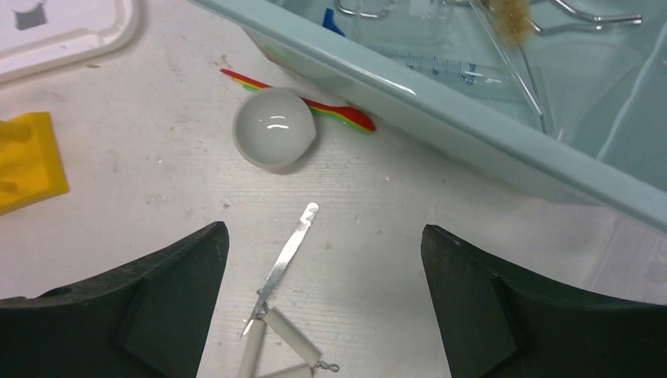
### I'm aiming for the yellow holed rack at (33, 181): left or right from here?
left

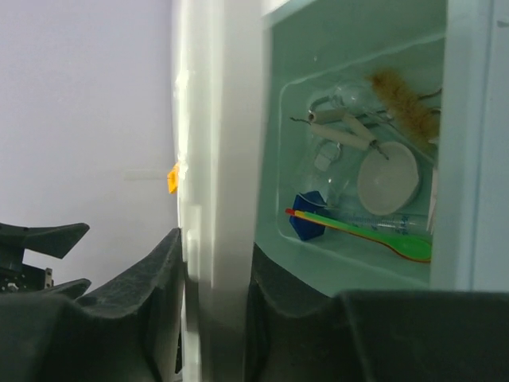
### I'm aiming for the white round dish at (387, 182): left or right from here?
right

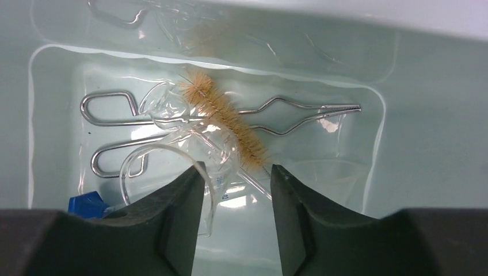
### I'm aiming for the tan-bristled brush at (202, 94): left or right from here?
left

